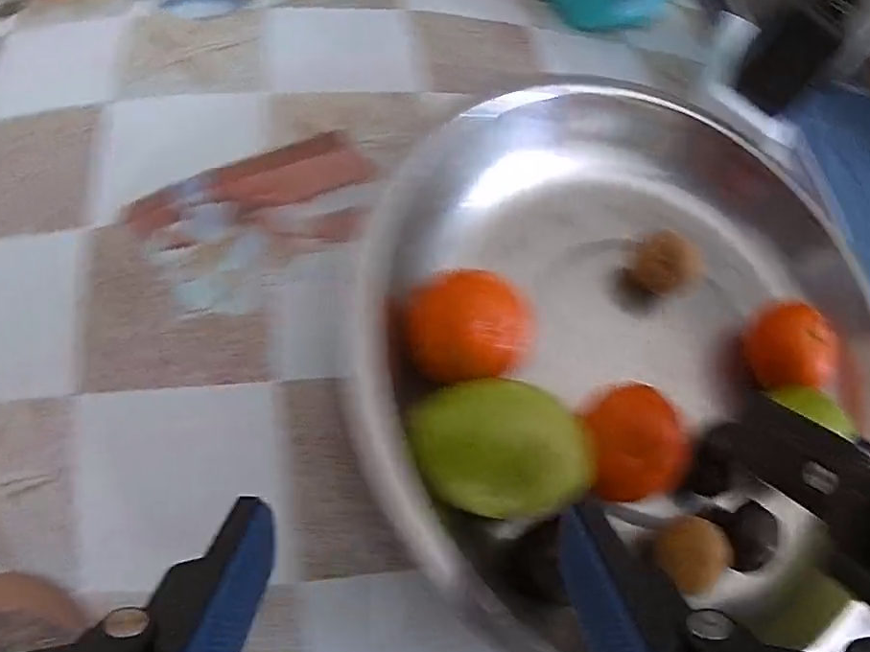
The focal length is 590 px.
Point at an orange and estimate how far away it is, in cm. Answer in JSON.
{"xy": [467, 319], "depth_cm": 16.4}
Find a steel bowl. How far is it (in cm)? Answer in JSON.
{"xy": [542, 185], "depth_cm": 22.1}
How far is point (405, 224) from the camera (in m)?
0.177
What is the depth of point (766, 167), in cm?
21.9
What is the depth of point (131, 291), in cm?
17.8
